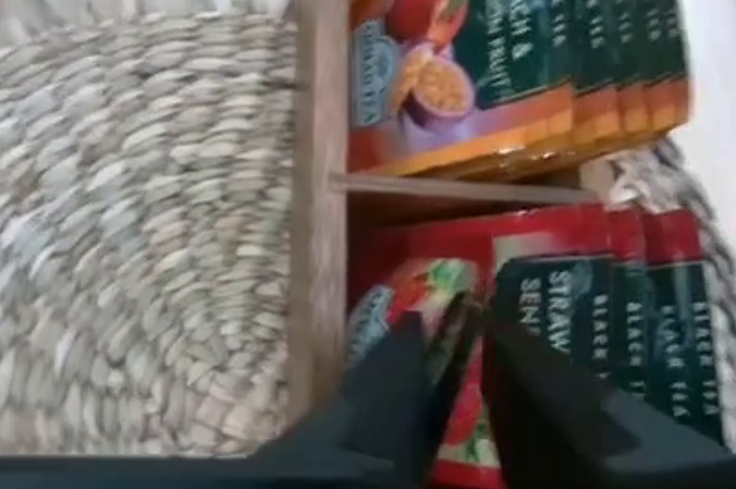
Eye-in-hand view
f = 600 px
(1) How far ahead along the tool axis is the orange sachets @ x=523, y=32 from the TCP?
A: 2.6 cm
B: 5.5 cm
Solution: B
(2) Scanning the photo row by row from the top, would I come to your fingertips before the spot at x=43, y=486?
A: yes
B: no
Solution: A
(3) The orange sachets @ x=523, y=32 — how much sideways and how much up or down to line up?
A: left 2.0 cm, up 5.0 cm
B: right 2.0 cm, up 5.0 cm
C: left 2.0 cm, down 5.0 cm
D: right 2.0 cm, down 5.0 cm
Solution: B
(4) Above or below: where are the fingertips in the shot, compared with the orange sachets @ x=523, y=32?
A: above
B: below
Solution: B
